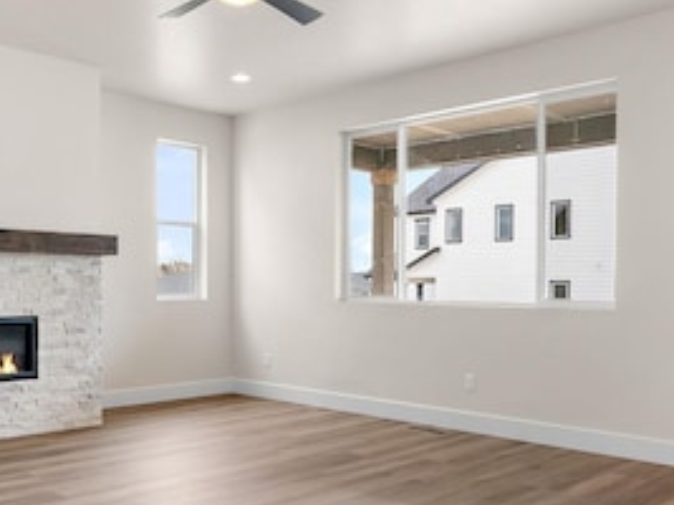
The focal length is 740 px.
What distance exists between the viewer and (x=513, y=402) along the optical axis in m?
5.82

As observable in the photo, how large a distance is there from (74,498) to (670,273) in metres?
4.06

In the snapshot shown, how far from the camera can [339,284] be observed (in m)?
7.12

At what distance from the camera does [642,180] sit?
5.31 meters

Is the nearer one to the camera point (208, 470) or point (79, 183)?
point (208, 470)

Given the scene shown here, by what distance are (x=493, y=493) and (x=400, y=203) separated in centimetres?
318

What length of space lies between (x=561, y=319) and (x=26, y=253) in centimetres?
412

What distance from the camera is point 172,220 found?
24.9ft

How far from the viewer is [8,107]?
5.71 metres

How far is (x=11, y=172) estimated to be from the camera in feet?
18.8

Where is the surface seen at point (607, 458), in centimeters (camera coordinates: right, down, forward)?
(184, 143, 520)

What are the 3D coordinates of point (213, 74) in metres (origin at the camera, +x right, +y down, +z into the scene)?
(-1.10, -1.54, 6.47)

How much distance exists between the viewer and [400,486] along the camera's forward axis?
4.40 m

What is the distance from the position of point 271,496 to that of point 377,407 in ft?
8.80

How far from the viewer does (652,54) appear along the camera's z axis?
208 inches

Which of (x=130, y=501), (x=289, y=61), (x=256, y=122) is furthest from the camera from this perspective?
(x=256, y=122)

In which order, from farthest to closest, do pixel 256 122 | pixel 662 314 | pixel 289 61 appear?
pixel 256 122 → pixel 289 61 → pixel 662 314

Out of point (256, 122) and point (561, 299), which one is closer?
point (561, 299)

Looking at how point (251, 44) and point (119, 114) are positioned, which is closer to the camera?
point (251, 44)

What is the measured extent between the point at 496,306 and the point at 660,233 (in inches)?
52.9

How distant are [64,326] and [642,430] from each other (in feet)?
14.5

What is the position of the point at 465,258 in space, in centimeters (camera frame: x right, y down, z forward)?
(106, 7, 636)

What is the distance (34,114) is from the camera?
5872mm
